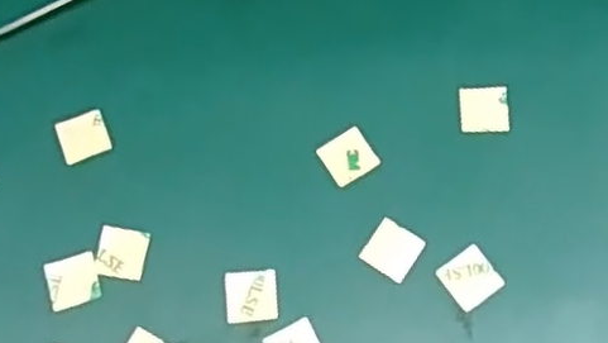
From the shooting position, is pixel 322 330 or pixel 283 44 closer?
pixel 322 330

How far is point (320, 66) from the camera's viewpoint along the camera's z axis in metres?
0.29

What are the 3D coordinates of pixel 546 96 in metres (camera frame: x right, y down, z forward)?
(0.080, -0.024, 0.281)

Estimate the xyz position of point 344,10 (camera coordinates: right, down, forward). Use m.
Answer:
(0.014, -0.056, 0.299)

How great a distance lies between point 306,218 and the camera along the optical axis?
276mm

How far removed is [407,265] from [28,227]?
122 millimetres

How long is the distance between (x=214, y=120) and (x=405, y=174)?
6.6cm

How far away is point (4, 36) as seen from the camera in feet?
1.01

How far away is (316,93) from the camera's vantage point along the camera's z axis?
29.0 centimetres

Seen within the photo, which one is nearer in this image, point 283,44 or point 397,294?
point 397,294

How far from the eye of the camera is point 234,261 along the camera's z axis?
0.27 meters

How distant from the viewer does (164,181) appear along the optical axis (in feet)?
0.94

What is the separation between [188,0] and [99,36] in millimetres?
33

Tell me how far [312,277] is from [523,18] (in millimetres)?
113

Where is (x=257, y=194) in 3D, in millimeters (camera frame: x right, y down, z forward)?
(-15, 7, 280)

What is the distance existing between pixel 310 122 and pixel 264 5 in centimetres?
4.7

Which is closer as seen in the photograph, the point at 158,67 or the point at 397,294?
the point at 397,294

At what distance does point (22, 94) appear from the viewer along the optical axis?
0.980 ft

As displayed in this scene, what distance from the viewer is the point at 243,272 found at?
27.2 centimetres

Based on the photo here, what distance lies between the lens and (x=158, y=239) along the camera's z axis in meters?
0.28

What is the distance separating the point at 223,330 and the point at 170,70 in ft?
0.30
